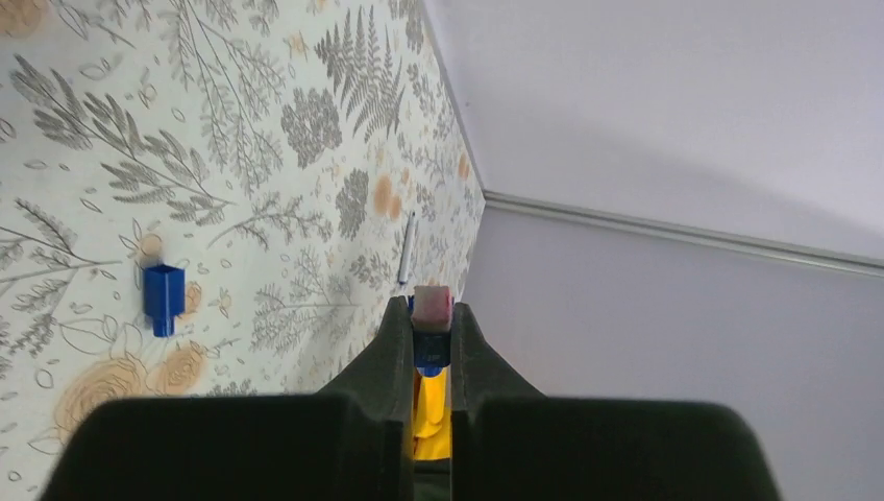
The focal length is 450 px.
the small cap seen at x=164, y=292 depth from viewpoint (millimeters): 203
